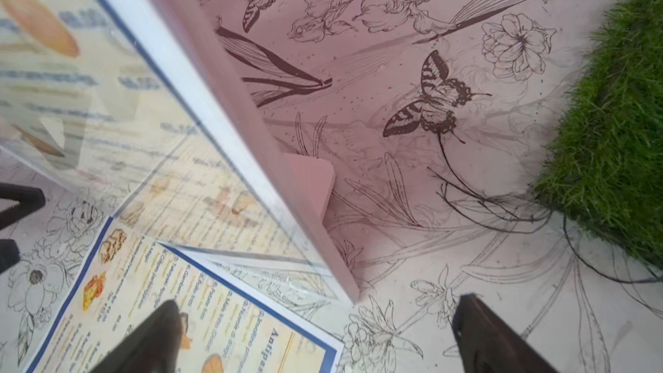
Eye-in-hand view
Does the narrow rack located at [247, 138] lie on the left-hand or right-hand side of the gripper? Left for the narrow rack located at [247, 138].
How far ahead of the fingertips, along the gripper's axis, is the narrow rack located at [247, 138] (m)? Around 0.016 m to go.
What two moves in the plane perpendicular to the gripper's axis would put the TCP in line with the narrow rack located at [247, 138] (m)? It's 0.021 m left and 0.049 m up in the gripper's frame.
